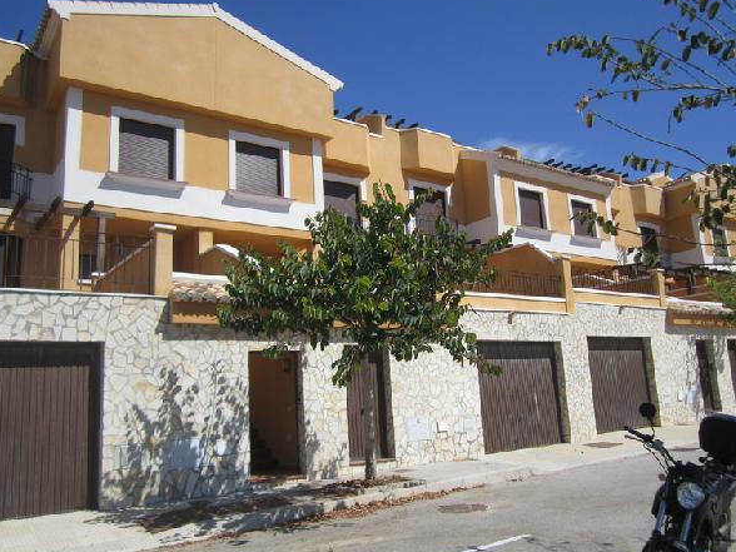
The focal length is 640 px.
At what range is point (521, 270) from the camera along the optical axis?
18434 millimetres

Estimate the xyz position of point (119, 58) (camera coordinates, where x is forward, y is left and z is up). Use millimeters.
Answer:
(13354, 5167, 4530)

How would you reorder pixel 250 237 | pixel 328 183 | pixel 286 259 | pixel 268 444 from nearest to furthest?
pixel 286 259, pixel 268 444, pixel 250 237, pixel 328 183

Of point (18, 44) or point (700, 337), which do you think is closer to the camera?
point (18, 44)

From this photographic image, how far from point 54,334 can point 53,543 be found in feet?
9.53

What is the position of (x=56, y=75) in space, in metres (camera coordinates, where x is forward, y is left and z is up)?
(12.69, 6.15, 3.96)

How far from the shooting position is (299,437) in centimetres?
1129

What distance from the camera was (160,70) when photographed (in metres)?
13.9

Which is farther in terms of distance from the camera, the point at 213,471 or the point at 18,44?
the point at 18,44

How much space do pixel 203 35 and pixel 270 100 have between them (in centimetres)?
206

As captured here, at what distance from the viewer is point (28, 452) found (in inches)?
351

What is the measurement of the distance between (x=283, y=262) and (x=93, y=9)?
26.6 ft

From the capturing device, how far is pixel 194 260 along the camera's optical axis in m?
14.0

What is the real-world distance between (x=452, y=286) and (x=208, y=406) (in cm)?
433

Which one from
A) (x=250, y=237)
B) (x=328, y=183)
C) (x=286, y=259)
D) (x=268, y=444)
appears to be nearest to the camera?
(x=286, y=259)

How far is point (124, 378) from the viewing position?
960cm

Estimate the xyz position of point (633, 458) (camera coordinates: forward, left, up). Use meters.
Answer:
(12.85, -5.30, -3.64)

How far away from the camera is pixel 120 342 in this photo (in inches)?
380

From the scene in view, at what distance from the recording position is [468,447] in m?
13.2

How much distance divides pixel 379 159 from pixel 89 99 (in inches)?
331

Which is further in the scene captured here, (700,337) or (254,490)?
(700,337)

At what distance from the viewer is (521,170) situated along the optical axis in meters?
21.0

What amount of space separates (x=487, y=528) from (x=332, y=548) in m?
1.83
